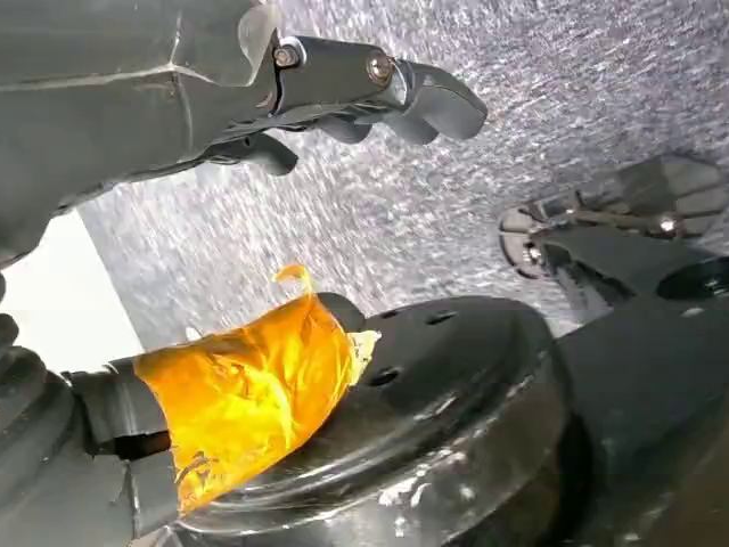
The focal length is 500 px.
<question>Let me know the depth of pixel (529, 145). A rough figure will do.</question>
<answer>Around 49 cm.</answer>
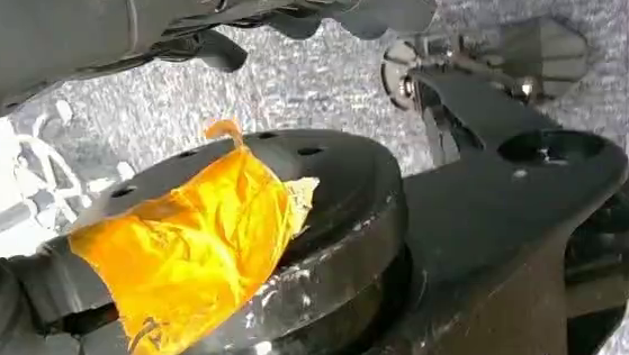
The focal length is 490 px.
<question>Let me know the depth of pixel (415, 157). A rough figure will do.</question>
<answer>Around 60 cm.</answer>
